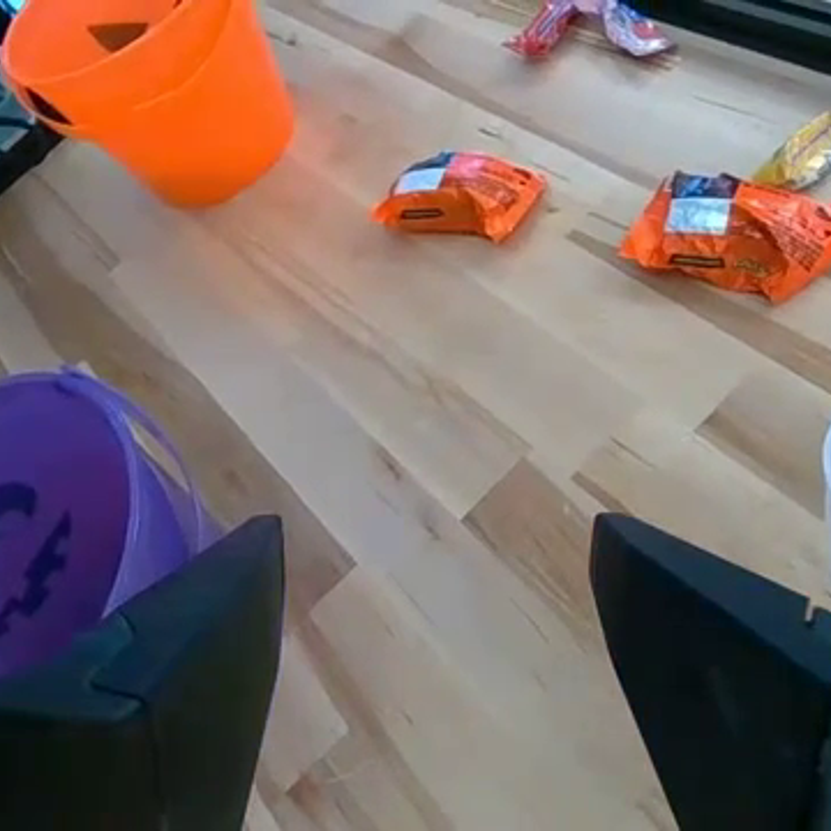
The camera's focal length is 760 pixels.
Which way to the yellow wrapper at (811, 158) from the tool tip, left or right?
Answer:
right
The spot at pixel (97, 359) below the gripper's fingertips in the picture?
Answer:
nope
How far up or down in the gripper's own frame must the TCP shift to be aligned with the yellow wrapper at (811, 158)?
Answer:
4.8 centimeters up
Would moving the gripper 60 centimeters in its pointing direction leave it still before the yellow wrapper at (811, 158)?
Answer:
nope
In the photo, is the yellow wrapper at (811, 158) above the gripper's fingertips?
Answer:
yep
